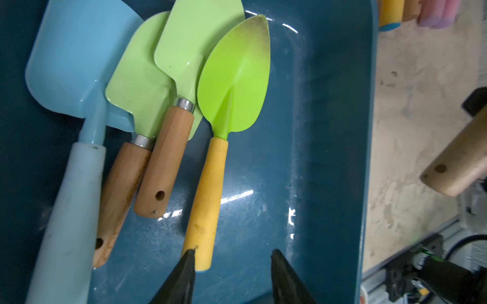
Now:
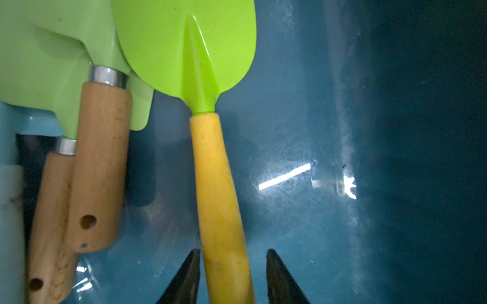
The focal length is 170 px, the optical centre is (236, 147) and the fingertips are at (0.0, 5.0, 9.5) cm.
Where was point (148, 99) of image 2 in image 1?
[197, 122]
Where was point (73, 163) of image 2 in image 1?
[149, 154]
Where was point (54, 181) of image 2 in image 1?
[131, 164]
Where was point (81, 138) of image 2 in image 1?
[168, 139]
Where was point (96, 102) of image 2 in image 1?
[179, 119]
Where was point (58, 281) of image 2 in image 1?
[110, 244]
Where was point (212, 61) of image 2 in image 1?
[234, 112]
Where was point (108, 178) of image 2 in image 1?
[175, 168]
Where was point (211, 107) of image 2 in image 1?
[226, 137]
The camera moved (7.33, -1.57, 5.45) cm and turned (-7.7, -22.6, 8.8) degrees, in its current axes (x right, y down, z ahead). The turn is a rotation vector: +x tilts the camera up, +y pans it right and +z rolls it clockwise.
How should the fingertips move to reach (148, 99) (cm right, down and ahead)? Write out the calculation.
Same point in image 1: (197, 122)
Lens distortion: small
Corrected for the turn = (197, 122) rotated by (7.7, 22.6, -8.8) degrees = (259, 100)
Parallax in x = 259 - 148 = 111 px
Pixels from centre = 259 - 236 = 23 px
Depth = (focal length * move right - pixels from centre * move ahead) / parallax = (170 * 7.33 - 23 * 5.45) / 111 = (1246.1 - 125.35) / 111 = 1120.75 / 111 = 10.1 cm
Right of the camera ~ -5.2 cm
Down from the camera ~ -2.7 cm
From the fingertips = (right, down, depth) - fingertips = (-5.2, -2.7, 10.1) - (0.0, 5.0, 9.5) = (-5.2, -7.7, 0.6) cm
Between the fingers? no
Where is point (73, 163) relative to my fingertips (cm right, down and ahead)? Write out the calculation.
Same point in image 1: (149, 154)
Lens distortion: small
Corrected for the turn = (149, 154) rotated by (7.7, 22.6, -8.8) degrees = (223, 138)
Parallax in x = 223 - 73 = 150 px
Pixels from centre = 223 - 236 = -13 px
Depth = (focal length * move right - pixels from centre * move ahead) / parallax = (170 * 7.33 - (-13) * 5.45) / 150 = (1246.1 - (-70.85)) / 150 = 1316.95 / 150 = 8.8 cm
Right of the camera = (x - centre x) * depth / focal length = (73 - 236) * 8.8 / 170 = -8.4 cm
Down from the camera = (y - centre y) * depth / focal length = (163 - 147) * 8.8 / 170 = 0.8 cm
From the fingertips = (right, down, depth) - fingertips = (-8.4, 0.8, 8.8) - (0.0, 5.0, 9.5) = (-8.4, -4.2, -0.7) cm
Between the fingers? no
